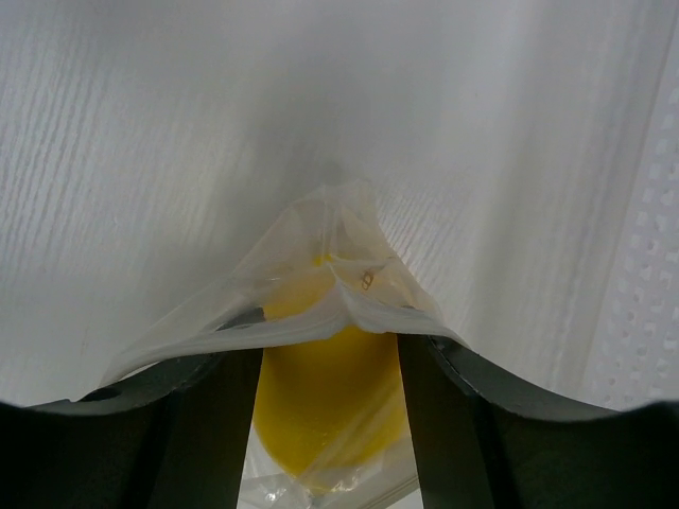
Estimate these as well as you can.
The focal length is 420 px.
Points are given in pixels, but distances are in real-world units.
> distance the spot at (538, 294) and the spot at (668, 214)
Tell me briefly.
approx 7.3 cm
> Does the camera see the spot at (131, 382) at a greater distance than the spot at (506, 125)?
no
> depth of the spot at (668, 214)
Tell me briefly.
Depth: 20.1 cm.
